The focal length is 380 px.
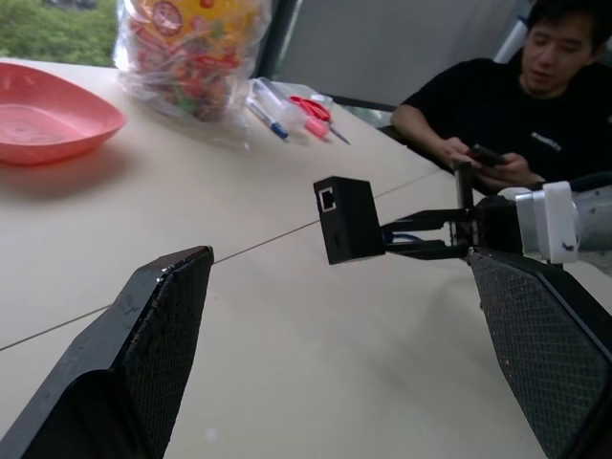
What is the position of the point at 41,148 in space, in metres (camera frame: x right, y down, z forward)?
(-0.215, -0.067, 0.303)

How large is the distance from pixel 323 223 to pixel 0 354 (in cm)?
18.9

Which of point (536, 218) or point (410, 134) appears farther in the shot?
point (410, 134)

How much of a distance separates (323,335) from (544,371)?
218 millimetres

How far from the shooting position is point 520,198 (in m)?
0.262

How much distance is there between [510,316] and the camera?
82mm

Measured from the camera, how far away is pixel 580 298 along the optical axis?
0.223 feet

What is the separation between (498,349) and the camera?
87 millimetres

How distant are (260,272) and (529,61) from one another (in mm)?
922

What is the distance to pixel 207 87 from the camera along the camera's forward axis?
0.484m

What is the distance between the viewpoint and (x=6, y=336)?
7.87 inches

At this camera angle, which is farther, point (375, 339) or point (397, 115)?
point (397, 115)

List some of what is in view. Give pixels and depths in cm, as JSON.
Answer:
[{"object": "box", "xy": [348, 219], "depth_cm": 23.1}, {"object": "black shirt", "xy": [520, 105], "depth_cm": 92.1}]

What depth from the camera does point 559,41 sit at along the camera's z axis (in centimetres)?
85.1

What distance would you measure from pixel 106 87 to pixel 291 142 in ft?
0.858

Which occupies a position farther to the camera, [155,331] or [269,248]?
[269,248]

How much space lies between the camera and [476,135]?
953 mm

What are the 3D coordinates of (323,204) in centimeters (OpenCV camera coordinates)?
(1.1, -1.7, 24.0)
